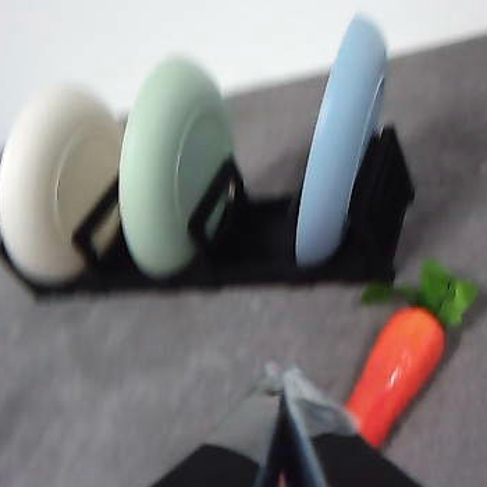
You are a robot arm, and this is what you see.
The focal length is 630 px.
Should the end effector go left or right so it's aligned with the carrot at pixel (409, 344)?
right
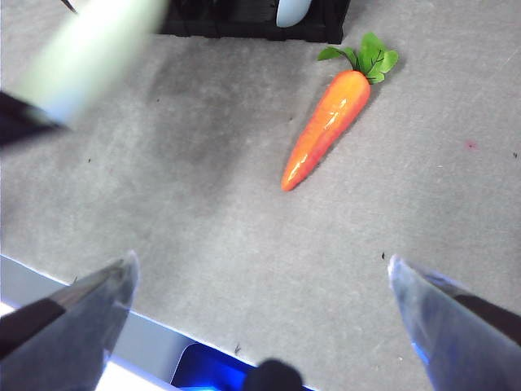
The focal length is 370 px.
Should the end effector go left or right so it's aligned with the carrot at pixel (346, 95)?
right
